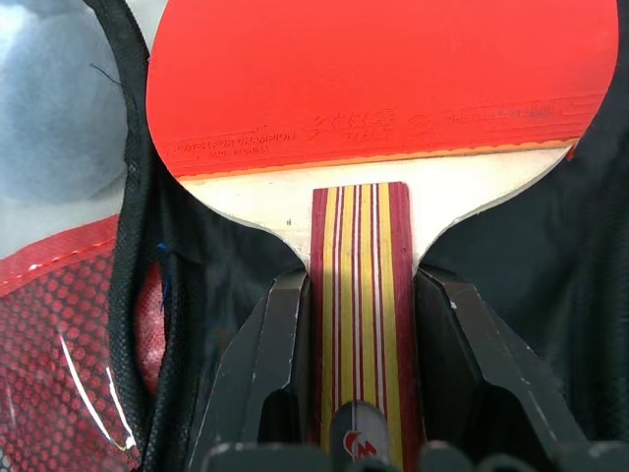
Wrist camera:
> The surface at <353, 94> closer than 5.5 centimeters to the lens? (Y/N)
N
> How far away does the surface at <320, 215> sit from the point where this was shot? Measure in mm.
about 99 millimeters
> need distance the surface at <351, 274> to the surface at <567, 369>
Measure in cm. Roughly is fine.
about 6 centimeters
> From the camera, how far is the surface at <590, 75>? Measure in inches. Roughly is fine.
about 4 inches
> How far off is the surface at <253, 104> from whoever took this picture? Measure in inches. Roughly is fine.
about 4 inches
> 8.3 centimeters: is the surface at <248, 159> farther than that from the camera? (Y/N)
Y
